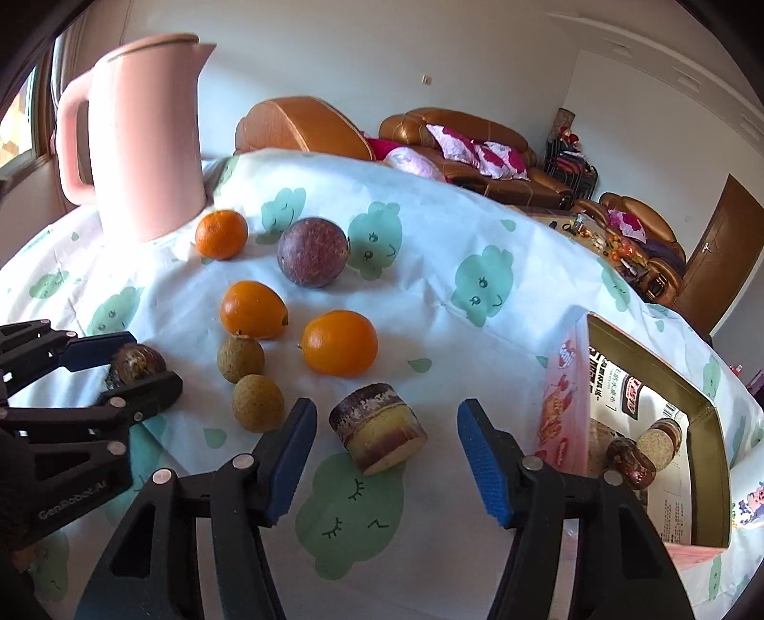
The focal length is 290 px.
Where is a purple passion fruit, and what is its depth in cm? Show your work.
Pixel: (313, 252)
Opposite edges: (289, 280), (335, 223)
Apparent size = √((335 − 289)² + (280 − 223)²) = 73 px
Physical size ≈ 4.8 cm
Distance = focal length × physical size / apparent size = 290 × 4.8 / 73 = 19.1 cm
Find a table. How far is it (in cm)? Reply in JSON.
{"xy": [430, 215], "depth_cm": 21.2}
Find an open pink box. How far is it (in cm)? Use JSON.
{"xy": [564, 406], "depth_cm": 13.4}
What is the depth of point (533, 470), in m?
0.067
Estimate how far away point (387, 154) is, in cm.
113.9
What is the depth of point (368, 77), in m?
1.698
